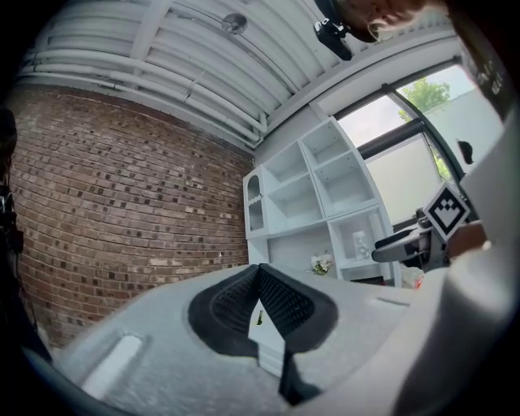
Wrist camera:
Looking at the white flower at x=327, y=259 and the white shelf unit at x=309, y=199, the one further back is the white shelf unit.
